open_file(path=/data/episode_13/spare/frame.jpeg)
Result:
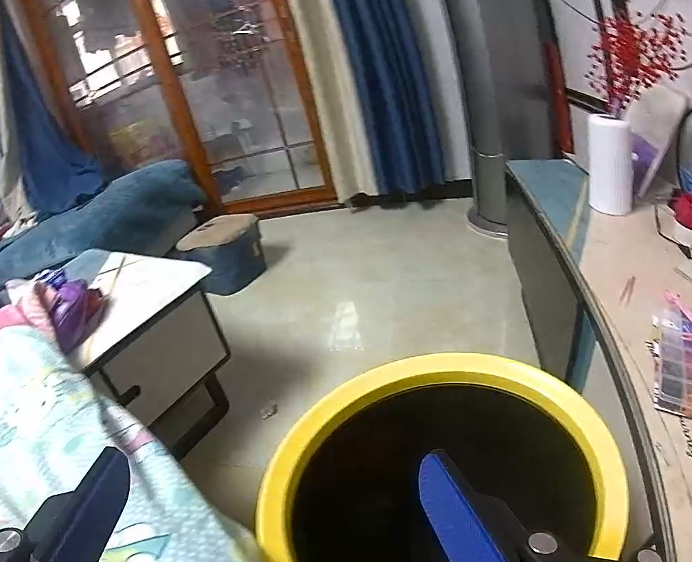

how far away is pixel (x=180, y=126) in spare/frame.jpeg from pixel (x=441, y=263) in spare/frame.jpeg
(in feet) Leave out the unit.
5.6
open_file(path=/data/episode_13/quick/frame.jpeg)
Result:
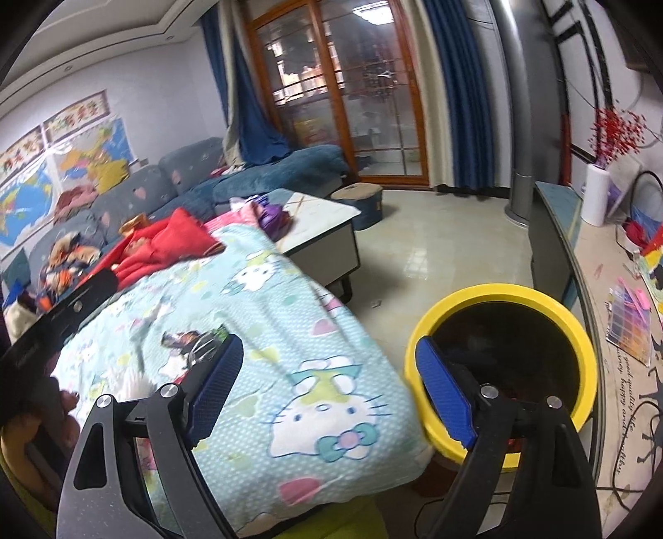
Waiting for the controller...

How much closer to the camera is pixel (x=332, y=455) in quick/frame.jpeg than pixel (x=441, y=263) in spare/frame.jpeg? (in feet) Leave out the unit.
4.6
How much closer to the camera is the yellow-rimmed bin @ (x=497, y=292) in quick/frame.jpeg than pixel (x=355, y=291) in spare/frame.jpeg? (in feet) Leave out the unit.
3.9
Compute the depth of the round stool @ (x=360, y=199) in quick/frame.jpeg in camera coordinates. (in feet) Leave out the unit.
5.0
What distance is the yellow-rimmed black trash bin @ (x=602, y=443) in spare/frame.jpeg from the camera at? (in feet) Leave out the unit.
0.8
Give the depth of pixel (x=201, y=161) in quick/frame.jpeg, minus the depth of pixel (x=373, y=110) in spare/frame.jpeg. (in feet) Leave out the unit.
2.4
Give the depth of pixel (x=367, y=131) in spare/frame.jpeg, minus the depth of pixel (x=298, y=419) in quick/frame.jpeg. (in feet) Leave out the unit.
5.3
